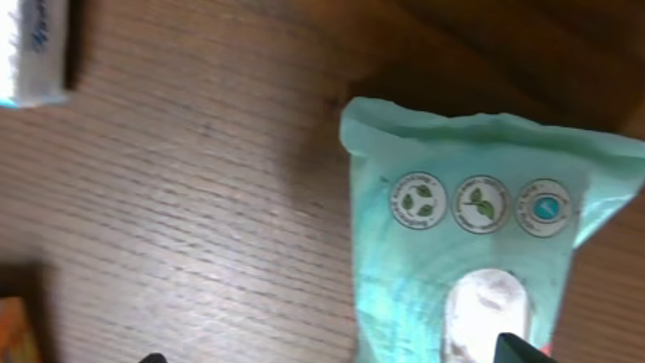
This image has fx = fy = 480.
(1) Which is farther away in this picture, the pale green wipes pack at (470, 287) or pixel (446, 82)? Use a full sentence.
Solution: Between the pale green wipes pack at (470, 287) and pixel (446, 82), the greater distance from the camera belongs to pixel (446, 82).
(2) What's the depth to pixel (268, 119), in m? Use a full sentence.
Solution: Pixel (268, 119) is at a depth of 0.141 metres.
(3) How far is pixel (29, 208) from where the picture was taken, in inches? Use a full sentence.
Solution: Pixel (29, 208) has a depth from the camera of 5.9 inches.
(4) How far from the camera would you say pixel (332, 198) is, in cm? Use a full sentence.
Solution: In this image, the depth of pixel (332, 198) is roughly 14.6 centimetres.
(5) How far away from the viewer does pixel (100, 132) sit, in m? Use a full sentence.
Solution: The estimated depth of pixel (100, 132) from the camera is 0.143 metres.
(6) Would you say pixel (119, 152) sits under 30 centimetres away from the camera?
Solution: yes
